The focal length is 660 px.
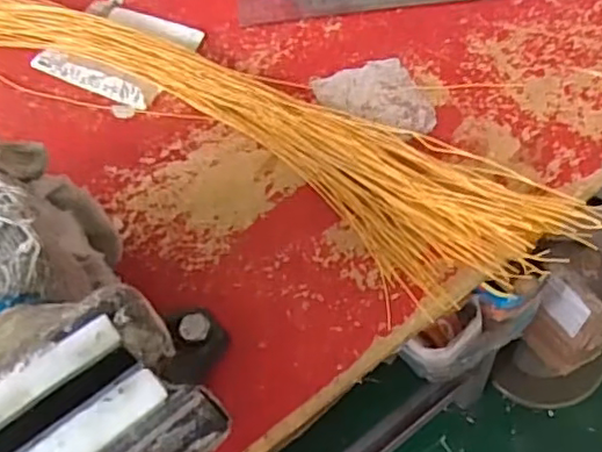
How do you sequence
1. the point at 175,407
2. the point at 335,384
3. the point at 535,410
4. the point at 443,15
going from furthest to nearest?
the point at 535,410
the point at 443,15
the point at 335,384
the point at 175,407

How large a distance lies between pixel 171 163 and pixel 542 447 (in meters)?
0.854

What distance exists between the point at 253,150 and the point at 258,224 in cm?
5.0

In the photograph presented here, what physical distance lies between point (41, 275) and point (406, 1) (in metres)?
0.322

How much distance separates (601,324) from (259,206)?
0.447 meters

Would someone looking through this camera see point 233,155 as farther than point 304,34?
No

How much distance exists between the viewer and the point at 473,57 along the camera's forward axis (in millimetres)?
415

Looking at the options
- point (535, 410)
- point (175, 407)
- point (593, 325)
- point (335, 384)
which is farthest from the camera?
point (535, 410)

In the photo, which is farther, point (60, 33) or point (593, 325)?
point (593, 325)

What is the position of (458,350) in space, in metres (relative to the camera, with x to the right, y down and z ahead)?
(0.136, 0.106, 0.551)

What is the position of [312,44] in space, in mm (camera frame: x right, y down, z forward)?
(9, -117, 437)

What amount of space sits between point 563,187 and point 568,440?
0.797 meters

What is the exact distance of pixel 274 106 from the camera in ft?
1.285

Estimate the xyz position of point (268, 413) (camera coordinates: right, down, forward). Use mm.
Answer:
(-14, 87, 308)

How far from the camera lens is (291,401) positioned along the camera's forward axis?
1.019 ft

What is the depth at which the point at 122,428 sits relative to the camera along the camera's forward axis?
0.181m

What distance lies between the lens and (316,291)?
1.106ft

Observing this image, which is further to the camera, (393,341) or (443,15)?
(443,15)

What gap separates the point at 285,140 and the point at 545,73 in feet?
0.548

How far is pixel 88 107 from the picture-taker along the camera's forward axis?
0.428m

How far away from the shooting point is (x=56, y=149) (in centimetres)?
41.1

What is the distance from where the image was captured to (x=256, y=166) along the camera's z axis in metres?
0.386

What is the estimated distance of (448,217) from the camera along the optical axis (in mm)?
329
